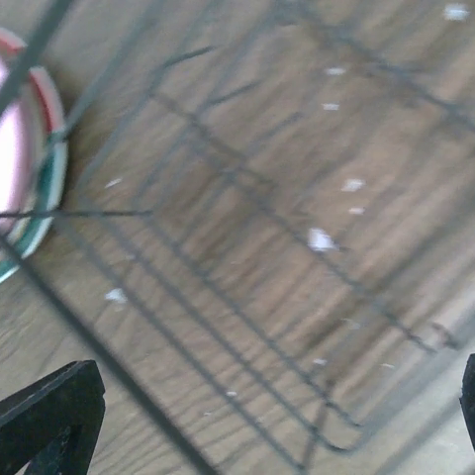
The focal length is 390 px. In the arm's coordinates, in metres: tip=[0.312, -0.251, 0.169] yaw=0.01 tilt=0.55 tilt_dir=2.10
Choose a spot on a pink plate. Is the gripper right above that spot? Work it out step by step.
Pink plate: pixel (2, 167)
Going straight down, the gripper lands at: (354, 304)
Offset right in the picture ≈ -0.259 m
Offset up in the picture ≈ 0.100 m
Picture right, in the arm's axes = (cos(yaw), sin(yaw)) = (cos(0.01), sin(0.01)) = (1.000, 0.010)
Picture up, in the arm's axes = (-sin(yaw), cos(yaw)) = (-0.010, 1.000)
Move = offset right * picture right + offset up * picture up = -0.259 * (1.000, 0.010) + 0.100 * (-0.010, 1.000) = (-0.260, 0.097) m
Goal = tip + move = (0.312, -0.251) + (-0.260, 0.097) = (0.052, -0.154) m
Distance to move = sqrt((-0.260)^2 + 0.097^2) = 0.278 m
Lined up (within 0.02 m)? 0.278 >= 0.02, so no
